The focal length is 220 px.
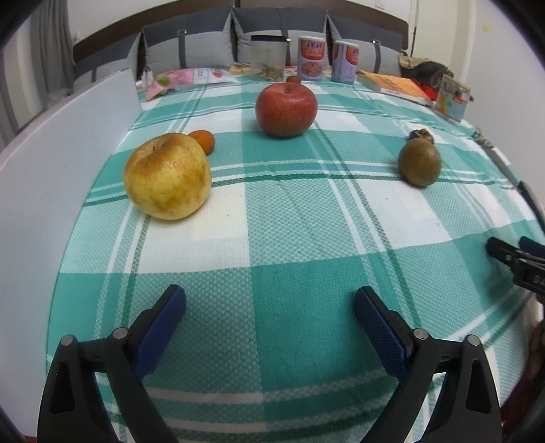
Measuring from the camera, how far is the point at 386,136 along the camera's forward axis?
0.831 feet

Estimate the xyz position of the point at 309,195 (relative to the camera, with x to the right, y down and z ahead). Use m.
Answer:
(0.029, -0.021, 0.166)

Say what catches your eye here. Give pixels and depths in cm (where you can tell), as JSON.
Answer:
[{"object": "small orange", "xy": [203, 140]}, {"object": "yellow apple", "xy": [167, 175], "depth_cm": 11.7}, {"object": "white board", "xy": [54, 164]}, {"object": "red apple", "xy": [286, 110], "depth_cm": 19.5}]

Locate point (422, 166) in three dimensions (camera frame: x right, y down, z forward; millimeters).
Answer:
(141, -53, 164)

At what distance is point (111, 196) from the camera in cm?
16.8

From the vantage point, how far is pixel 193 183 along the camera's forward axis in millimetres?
129

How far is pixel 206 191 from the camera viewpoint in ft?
0.481

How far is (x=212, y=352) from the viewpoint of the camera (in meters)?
0.091

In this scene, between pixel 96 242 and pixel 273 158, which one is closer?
pixel 96 242

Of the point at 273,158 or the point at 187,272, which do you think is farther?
the point at 273,158

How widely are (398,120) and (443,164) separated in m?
0.134

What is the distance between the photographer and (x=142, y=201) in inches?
4.77

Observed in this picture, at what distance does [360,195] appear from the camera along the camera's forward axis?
6.60 inches

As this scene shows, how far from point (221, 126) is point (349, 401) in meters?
0.290

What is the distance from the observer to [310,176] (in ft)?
0.594

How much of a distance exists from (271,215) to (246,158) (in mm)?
77

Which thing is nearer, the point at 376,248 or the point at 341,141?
the point at 376,248

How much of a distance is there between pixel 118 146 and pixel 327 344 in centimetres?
33.6
